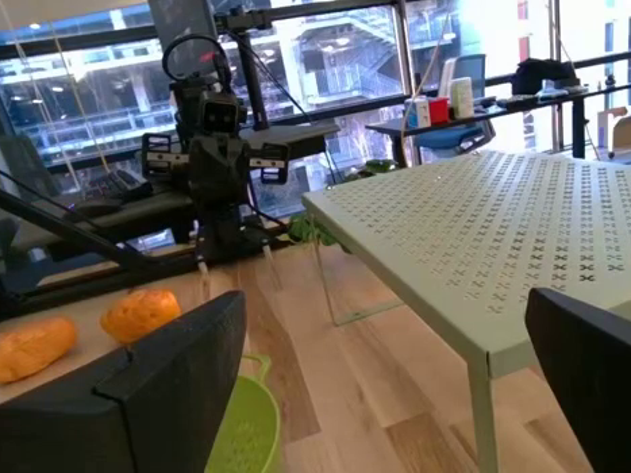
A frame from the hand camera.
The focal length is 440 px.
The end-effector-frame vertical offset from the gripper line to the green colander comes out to 18.7 cm down.
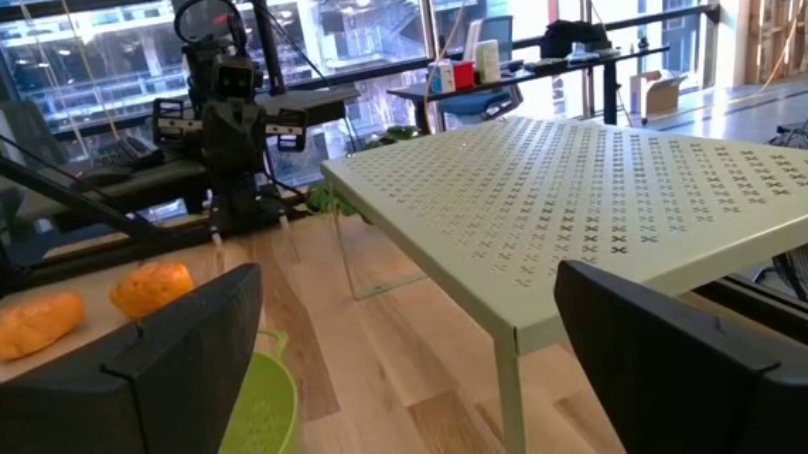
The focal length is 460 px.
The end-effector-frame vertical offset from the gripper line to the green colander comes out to 18.6 cm down.
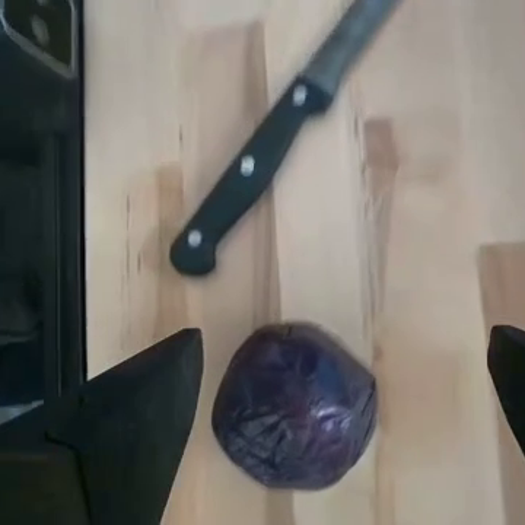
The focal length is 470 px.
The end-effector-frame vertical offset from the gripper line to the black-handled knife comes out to 5.0 cm up.
